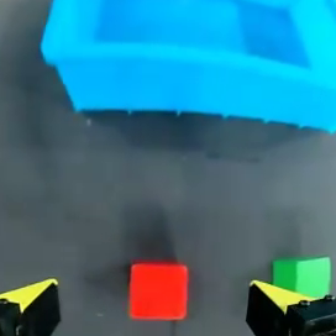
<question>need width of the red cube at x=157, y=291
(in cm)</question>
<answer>3.1</answer>
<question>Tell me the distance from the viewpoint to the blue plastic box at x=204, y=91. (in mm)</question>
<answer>151</answer>
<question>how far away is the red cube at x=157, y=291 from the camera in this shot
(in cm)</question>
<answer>12.9</answer>
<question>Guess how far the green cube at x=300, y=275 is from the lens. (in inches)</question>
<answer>5.4</answer>
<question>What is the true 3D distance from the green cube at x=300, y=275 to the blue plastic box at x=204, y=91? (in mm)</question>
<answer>129</answer>
